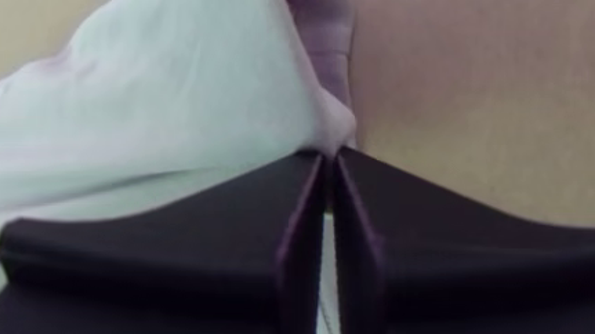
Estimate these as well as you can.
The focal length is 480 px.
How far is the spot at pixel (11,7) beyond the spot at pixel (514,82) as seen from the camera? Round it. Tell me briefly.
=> About 9 cm further away.
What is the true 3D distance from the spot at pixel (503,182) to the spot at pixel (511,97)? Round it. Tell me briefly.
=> My estimate is 3 cm.
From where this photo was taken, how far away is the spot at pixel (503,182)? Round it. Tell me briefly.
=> Roughly 14 cm.
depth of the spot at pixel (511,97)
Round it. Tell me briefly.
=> Approximately 14 cm.
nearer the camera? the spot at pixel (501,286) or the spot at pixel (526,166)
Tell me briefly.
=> The spot at pixel (501,286).
